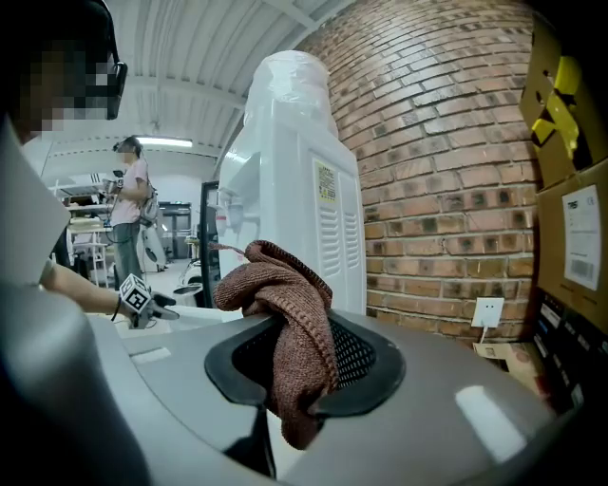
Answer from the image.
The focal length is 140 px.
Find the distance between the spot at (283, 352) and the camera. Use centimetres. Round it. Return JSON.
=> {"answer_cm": 8}
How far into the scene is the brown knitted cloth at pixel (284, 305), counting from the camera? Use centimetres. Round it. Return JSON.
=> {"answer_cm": 9}
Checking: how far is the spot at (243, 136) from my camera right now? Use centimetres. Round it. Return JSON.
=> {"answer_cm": 23}
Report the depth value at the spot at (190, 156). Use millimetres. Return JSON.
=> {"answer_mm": 2674}
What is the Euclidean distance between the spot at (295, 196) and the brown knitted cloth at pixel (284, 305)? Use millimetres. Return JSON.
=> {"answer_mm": 148}
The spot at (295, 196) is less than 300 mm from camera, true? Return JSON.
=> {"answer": true}
